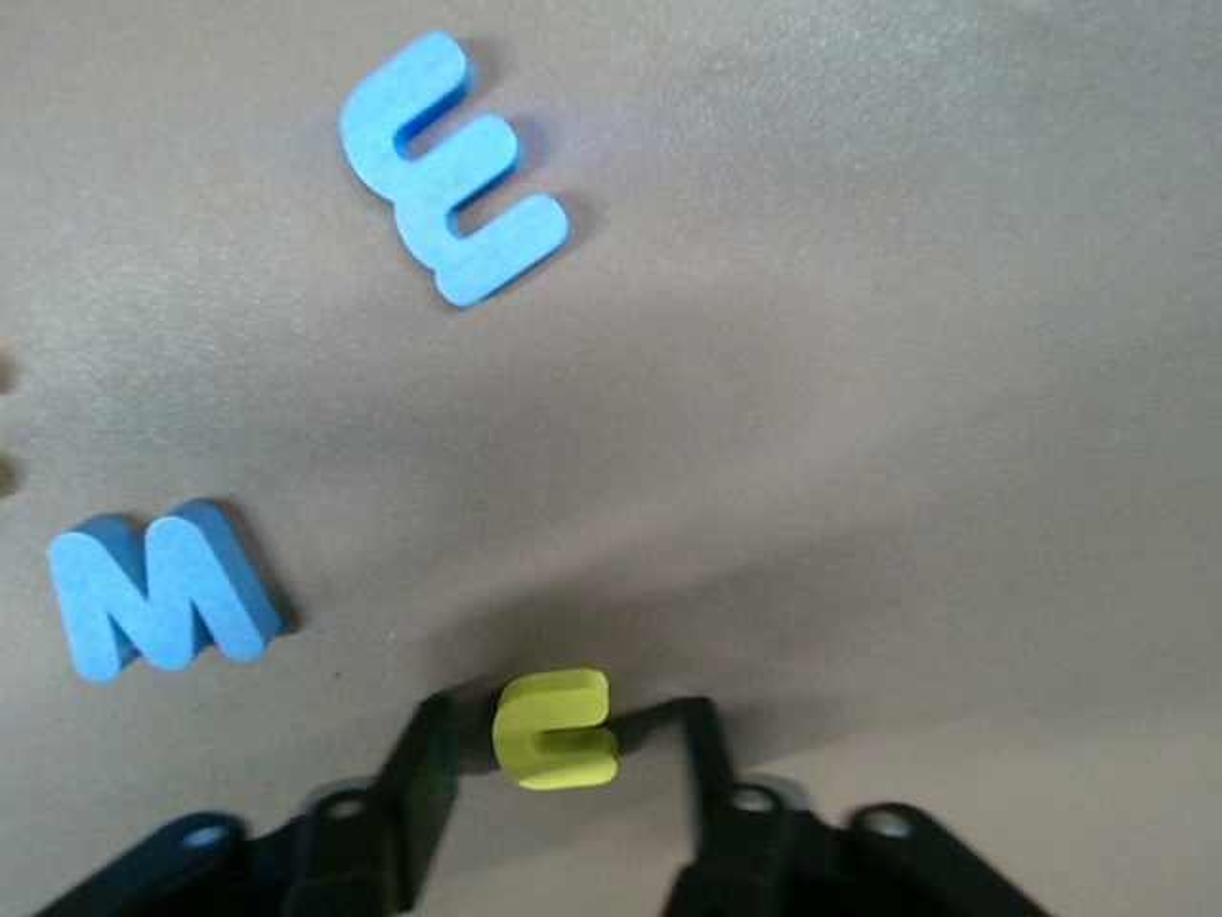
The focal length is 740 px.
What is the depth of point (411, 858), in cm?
12.3
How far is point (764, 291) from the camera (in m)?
0.127
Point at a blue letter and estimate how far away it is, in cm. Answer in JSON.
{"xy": [176, 593], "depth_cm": 13.8}
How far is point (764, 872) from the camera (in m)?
0.092
